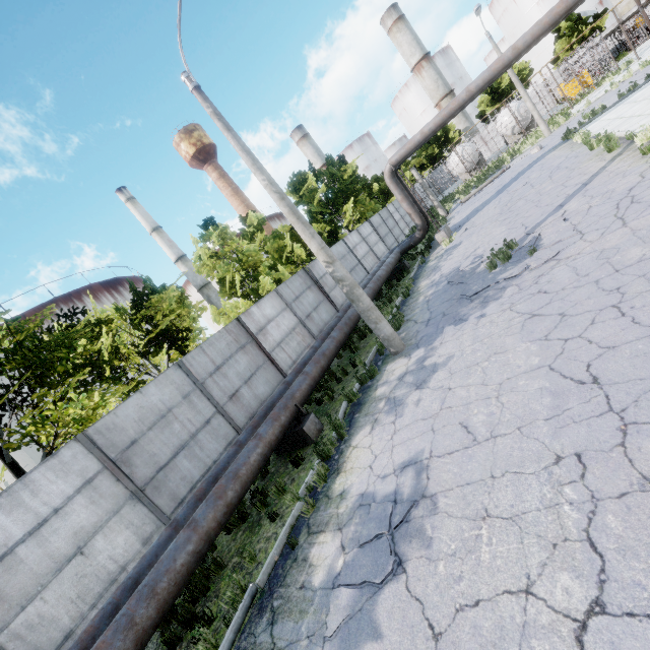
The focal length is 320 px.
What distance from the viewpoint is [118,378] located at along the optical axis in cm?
1098

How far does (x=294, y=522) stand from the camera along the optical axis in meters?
5.81

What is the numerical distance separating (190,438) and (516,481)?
793cm

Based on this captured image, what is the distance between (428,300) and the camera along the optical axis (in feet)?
37.4

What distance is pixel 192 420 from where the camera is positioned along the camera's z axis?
29.9 feet

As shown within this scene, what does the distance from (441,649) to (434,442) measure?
8.51ft

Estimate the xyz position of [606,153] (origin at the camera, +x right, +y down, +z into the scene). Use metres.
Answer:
(10.01, -6.08, 11.55)

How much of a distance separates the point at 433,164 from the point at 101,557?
59446mm

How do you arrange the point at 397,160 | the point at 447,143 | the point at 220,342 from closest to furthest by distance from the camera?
the point at 220,342
the point at 397,160
the point at 447,143

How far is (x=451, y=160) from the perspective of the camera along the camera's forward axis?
38969mm

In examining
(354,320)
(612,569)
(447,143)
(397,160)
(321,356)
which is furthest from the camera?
(447,143)

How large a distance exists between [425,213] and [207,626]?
1923cm

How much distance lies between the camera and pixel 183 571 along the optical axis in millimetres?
5016

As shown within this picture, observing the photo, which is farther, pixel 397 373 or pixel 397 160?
pixel 397 160

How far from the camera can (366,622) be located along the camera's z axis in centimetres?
353

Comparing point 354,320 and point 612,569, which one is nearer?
point 612,569

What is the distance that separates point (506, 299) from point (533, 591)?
239 inches

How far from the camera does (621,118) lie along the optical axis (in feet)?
47.4

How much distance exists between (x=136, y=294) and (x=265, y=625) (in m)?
11.9

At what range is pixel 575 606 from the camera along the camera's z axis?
253cm

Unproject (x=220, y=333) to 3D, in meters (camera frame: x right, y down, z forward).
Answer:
(-3.53, 0.29, 11.02)

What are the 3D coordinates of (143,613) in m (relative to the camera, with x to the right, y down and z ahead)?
(-2.51, 4.00, 4.50)

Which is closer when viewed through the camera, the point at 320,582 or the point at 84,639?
the point at 320,582
